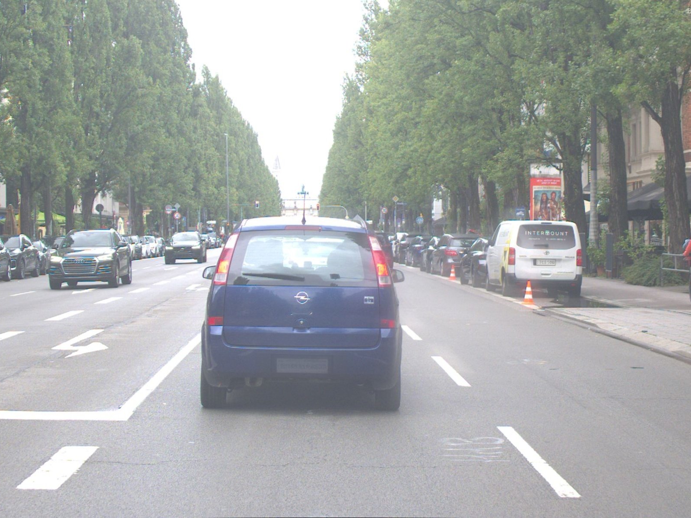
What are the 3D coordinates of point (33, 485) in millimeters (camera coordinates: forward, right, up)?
(8727, -1842, -1333)

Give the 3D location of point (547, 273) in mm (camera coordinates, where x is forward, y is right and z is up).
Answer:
(35373, 4816, -334)

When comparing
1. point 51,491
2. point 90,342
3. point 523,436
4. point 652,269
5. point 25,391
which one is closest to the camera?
point 51,491

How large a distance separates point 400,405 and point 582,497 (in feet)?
10.0

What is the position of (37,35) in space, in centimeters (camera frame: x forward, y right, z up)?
(7331, -1531, 1103)

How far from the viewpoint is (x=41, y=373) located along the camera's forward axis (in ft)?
50.5

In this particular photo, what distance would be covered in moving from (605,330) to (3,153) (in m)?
52.1

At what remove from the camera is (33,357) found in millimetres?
17242

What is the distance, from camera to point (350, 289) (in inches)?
457

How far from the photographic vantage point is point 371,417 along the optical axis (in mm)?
11743

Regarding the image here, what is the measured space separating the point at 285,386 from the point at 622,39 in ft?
102

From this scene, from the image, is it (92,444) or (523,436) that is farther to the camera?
(523,436)

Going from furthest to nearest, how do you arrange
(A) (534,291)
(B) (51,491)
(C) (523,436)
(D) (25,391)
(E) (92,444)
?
1. (A) (534,291)
2. (D) (25,391)
3. (C) (523,436)
4. (E) (92,444)
5. (B) (51,491)

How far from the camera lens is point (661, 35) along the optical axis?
3270 cm

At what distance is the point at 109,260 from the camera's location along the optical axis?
134 feet

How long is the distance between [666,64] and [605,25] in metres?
8.30

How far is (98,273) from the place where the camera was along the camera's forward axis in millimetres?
40806

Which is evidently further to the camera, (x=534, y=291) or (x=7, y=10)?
(x=7, y=10)

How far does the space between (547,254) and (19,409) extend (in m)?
24.2

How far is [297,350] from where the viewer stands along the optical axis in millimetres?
11362

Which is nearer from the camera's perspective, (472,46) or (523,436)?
(523,436)

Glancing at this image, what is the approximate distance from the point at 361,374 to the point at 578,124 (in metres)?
45.4

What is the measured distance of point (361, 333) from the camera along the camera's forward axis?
11.4 metres
